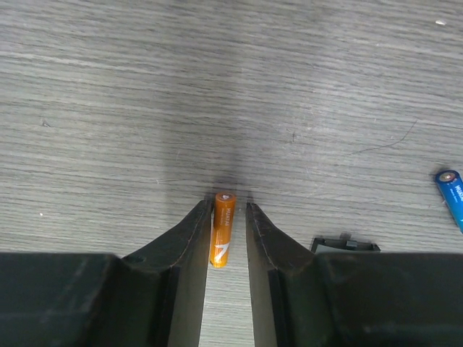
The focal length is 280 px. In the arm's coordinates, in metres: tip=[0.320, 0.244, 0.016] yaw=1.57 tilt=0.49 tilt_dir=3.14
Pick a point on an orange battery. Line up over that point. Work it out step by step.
Orange battery: at (224, 210)
Going straight down, the gripper lands at: (227, 207)
Gap right in the picture ≈ -0.001 m
Gap up in the picture ≈ 0.001 m
Picture right, in the arm's axes = (cos(yaw), sin(yaw)) = (cos(1.57), sin(1.57)) = (0.001, 1.000)
Picture up, in the arm's axes = (-sin(yaw), cos(yaw)) = (-1.000, 0.001)
Move = gap right * picture right + gap up * picture up = -0.001 * (0.001, 1.000) + 0.001 * (-1.000, 0.001) = (-0.001, -0.001) m
Target = tip + move = (0.320, 0.244) + (-0.001, -0.001) = (0.319, 0.243) m
Length of the move = sqrt((-0.001)^2 + (-0.001)^2) = 0.001 m
Already lined up (within 0.02 m)? 0.001 < 0.02, so yes
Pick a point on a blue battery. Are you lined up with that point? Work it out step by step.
Blue battery: at (449, 181)
Going straight down, the gripper lands at: (227, 207)
Gap right in the picture ≈ 0.111 m
Gap up in the picture ≈ 0.017 m
Picture right, in the arm's axes = (cos(yaw), sin(yaw)) = (cos(1.57), sin(1.57)) = (0.001, 1.000)
Picture up, in the arm's axes = (-sin(yaw), cos(yaw)) = (-1.000, 0.001)
Move = gap right * picture right + gap up * picture up = 0.111 * (0.001, 1.000) + 0.017 * (-1.000, 0.001) = (-0.017, 0.111) m
Target = tip + move = (0.320, 0.244) + (-0.017, 0.111) = (0.303, 0.355) m
Length of the move = sqrt((-0.017)^2 + 0.111^2) = 0.112 m
Lined up (within 0.02 m)? 0.112 >= 0.02, so no
